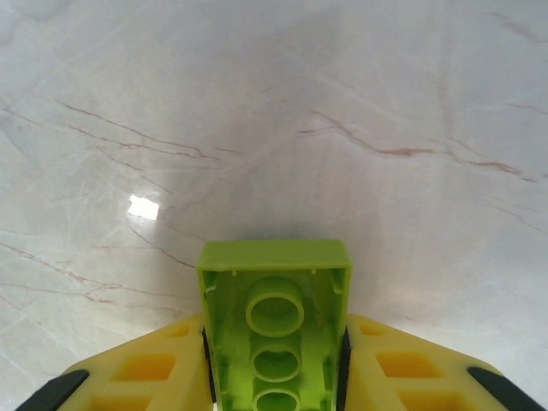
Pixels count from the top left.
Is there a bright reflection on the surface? Yes, on the left side.
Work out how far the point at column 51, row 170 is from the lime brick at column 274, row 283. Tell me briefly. Estimated: 5.7 centimetres.
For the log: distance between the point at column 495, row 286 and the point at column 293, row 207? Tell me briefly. About 6.2 centimetres.
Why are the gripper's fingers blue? The gripper's fingers are actually yellow, with black parts.
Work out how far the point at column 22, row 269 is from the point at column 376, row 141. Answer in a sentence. My estimate is 9.5 centimetres.
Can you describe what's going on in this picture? A yellow gripper with black pads holds a green plastic toy brick, with the brick's hollow underside facing the camera. Behind it is a pale, glossy marble-patterned surface with reddish-brown veins and a small bright reflection.
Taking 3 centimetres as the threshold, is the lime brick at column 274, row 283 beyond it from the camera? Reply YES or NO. YES
